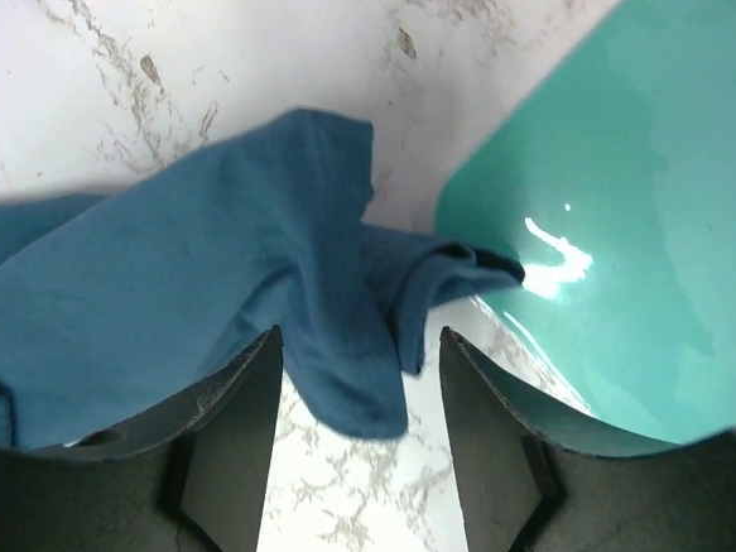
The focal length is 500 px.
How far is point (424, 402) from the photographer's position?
251mm

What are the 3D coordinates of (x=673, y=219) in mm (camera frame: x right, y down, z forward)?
(127, -24, 204)

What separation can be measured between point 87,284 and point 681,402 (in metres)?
0.273

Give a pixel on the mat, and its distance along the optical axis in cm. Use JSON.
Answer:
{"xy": [596, 221], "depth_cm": 21.1}

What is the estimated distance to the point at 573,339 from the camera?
22.5 centimetres

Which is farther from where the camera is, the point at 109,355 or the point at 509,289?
the point at 109,355

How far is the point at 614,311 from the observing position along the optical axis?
0.218 metres

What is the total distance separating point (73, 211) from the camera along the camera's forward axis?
259mm

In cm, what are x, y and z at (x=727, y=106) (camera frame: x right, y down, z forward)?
(14.0, -6.6, 19.0)

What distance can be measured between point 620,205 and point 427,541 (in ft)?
0.661

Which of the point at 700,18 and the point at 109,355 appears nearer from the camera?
the point at 700,18

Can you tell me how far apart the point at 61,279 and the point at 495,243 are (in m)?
0.197

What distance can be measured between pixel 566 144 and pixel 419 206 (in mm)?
67

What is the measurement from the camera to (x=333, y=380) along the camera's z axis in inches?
7.27

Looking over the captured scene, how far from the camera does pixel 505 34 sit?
0.202 m

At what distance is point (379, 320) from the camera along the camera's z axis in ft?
0.604

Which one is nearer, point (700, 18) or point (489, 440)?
point (489, 440)

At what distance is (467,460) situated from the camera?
4.24 inches
